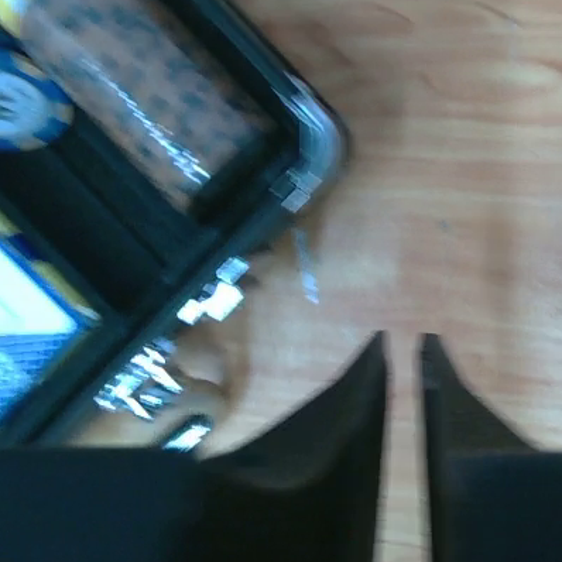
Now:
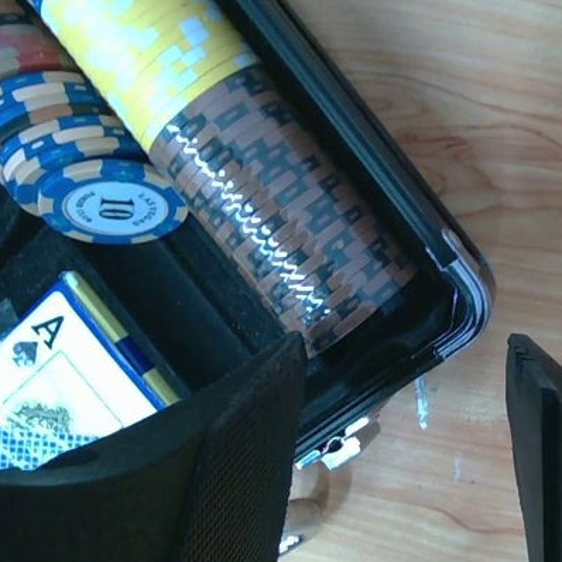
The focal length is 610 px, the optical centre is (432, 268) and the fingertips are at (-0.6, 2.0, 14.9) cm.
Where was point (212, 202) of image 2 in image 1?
[74, 64]
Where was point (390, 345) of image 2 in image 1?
[253, 183]
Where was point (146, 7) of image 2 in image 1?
out of view
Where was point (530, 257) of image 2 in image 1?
[390, 123]
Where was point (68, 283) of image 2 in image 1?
out of view
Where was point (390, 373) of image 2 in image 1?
[256, 211]
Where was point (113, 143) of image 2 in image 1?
out of view
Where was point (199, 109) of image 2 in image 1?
out of view
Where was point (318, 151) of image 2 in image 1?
[175, 20]
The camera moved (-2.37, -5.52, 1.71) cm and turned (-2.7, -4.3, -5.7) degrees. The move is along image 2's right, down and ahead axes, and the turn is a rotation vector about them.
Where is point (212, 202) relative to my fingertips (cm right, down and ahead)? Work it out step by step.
Same point in image 1: (74, 64)
Lens distortion: small
With the camera's turn undone = (74, 64) rotated by (2.7, 4.3, 5.7) degrees = (150, 8)
Disparity in y = 8 - 202 = -194 px
Pixels from centre = 8 - 268 = -260 px
Depth = (focal length × move down - pixels from centre × move ahead) / disparity = (610 × (-5.52) - (-260) × 1.71) / (-194) = (-3367.2 - (-444.6)) / (-194) = -2922.6 / (-194) = 15.1 cm
Right of the camera = (x - centre x) × depth / focal length = (212 - 432) × 15.1 / 610 = -5.4 cm
Down from the camera = (y - centre y) × depth / focal length = (202 - 268) × 15.1 / 610 = -1.6 cm
Offset = (right, down, depth) - fingertips = (-5.4, -1.6, 15.1) - (-0.6, 2.0, 14.9) = (-4.8, -3.6, 0.2) cm
Between the fingers? no
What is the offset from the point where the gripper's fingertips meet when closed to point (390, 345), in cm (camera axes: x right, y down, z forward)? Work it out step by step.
Same point in image 1: (253, 183)
Lens distortion: small
With the camera's turn undone = (253, 183) rotated by (2.7, 4.3, 5.7) degrees = (311, 140)
Disparity in y = 140 - 345 = -205 px
Pixels from centre = 140 - 268 = -128 px
Depth = (focal length × move down - pixels from centre × move ahead) / disparity = (610 × (-5.52) - (-128) × 1.71) / (-205) = (-3367.2 - (-218.88)) / (-205) = -3148.32 / (-205) = 15.4 cm
Right of the camera = (x - centre x) × depth / focal length = (390 - 432) × 15.4 / 610 = -1.1 cm
Down from the camera = (y - centre y) × depth / focal length = (345 - 268) × 15.4 / 610 = 1.9 cm
Offset = (right, down, depth) - fingertips = (-1.1, 1.9, 15.4) - (-0.6, 2.0, 14.9) = (-0.5, -0.1, 0.5) cm
Between the fingers? yes
